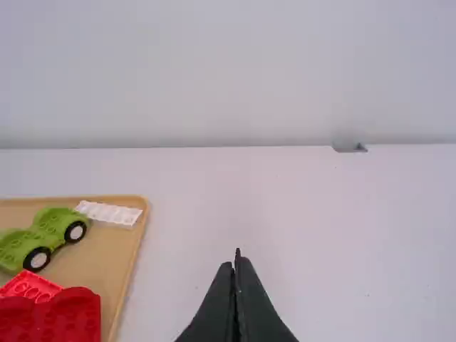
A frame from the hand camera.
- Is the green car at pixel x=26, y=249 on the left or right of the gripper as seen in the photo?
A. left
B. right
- A.
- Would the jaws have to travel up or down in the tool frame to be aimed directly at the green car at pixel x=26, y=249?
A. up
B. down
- B.
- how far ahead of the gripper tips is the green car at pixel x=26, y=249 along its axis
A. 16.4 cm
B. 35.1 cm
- A.
